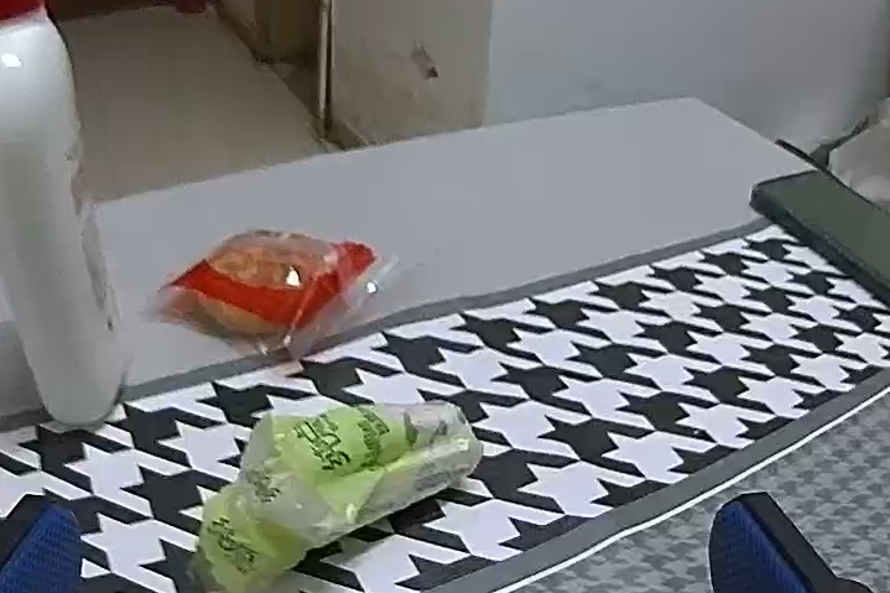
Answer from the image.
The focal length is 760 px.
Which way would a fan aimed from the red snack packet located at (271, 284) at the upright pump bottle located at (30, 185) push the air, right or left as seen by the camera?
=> left
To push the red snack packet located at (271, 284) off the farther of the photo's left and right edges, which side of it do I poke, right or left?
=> left
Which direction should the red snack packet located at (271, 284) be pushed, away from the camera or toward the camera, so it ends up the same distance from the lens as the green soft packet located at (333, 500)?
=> toward the camera
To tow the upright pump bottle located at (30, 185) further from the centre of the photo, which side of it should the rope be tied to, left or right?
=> left
